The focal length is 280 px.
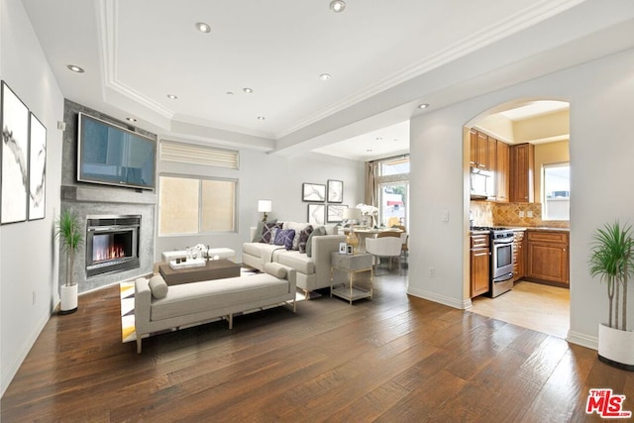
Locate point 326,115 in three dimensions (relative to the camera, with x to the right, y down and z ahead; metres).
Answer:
(0.17, -1.73, 5.02)

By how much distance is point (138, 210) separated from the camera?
5008 millimetres

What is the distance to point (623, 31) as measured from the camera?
7.07 feet

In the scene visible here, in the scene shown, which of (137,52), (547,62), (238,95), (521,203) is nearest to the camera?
(547,62)

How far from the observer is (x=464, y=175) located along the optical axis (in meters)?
3.57

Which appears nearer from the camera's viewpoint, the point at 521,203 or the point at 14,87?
the point at 14,87

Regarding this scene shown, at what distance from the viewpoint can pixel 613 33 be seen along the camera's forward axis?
85.7 inches

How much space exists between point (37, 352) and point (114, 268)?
2.43m

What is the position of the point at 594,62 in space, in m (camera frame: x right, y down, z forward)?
(2.55, -1.36, 2.56)

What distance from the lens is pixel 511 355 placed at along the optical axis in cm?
243

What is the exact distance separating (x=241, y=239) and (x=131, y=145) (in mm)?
2836

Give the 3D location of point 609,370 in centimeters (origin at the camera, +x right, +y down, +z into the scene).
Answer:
(231, 125, 220)

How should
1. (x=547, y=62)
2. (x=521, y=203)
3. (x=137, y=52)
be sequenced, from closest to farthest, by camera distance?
(x=547, y=62), (x=137, y=52), (x=521, y=203)

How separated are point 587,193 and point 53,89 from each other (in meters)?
5.69

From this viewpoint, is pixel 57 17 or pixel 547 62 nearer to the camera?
pixel 57 17

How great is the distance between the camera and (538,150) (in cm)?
536

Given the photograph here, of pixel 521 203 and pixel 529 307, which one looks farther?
pixel 521 203

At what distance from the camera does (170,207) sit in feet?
18.7

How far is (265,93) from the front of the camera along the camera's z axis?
4352mm

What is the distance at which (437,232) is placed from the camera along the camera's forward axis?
3.86 metres

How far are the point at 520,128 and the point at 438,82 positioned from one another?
320cm

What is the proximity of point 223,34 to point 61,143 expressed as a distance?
2.65 m

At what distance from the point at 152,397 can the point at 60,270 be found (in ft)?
9.98
